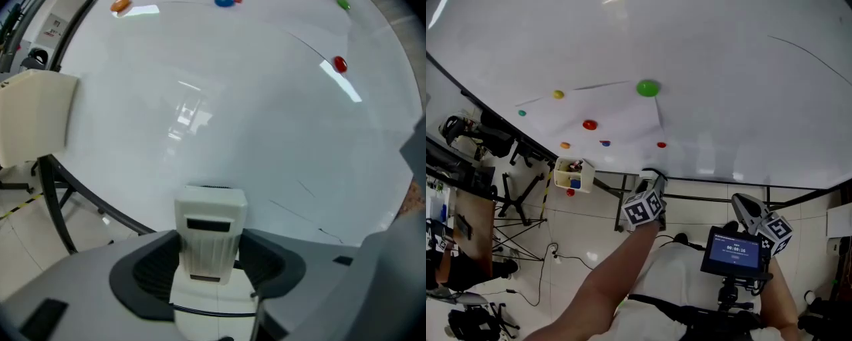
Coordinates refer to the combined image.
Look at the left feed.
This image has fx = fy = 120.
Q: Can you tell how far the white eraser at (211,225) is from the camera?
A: ~7.5 centimetres
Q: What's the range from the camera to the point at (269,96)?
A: ~9.2 centimetres
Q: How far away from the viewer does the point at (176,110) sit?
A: ~9.8 centimetres
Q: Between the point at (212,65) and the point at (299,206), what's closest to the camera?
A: the point at (212,65)
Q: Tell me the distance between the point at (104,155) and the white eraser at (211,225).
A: ~14.9 centimetres
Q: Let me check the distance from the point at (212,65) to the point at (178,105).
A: ~4.9 centimetres
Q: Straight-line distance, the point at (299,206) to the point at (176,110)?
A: ~17.8 centimetres
